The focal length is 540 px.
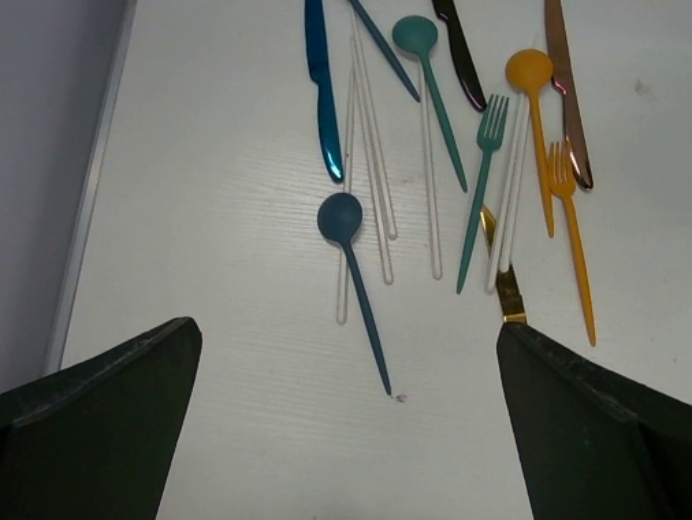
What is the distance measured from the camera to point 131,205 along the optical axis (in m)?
0.476

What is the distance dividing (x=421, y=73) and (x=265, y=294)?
0.242 meters

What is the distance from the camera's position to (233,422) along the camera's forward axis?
0.438 metres

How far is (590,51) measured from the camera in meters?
0.485

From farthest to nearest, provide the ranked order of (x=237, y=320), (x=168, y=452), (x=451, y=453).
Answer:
(x=237, y=320) > (x=451, y=453) > (x=168, y=452)

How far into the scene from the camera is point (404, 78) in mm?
483

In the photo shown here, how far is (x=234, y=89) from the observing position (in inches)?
19.36

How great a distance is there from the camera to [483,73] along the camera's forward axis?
485mm

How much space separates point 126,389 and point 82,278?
402 mm

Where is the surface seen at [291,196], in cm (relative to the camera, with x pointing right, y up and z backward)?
(-4.7, 5.5, -47.1)

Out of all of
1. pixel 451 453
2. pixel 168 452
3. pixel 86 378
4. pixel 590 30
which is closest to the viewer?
pixel 86 378

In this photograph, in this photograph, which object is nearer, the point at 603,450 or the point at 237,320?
the point at 603,450

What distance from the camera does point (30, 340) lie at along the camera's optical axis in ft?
1.560

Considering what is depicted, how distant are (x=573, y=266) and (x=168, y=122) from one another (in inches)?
14.93

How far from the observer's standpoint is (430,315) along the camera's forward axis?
17.58 inches

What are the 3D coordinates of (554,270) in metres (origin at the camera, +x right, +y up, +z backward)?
(0.178, -0.009, -0.449)

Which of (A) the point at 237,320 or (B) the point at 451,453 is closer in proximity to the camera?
(B) the point at 451,453

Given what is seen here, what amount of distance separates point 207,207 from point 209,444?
0.654 feet

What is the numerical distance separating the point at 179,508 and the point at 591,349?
361mm

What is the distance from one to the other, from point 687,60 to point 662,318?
0.241 meters

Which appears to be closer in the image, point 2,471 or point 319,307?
point 2,471

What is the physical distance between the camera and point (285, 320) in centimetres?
45.1

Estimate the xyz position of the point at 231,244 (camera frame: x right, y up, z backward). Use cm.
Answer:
(-9.8, 1.3, -46.6)
